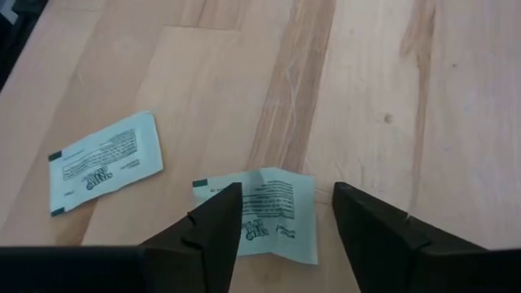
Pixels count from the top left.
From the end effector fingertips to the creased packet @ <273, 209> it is 10 mm.
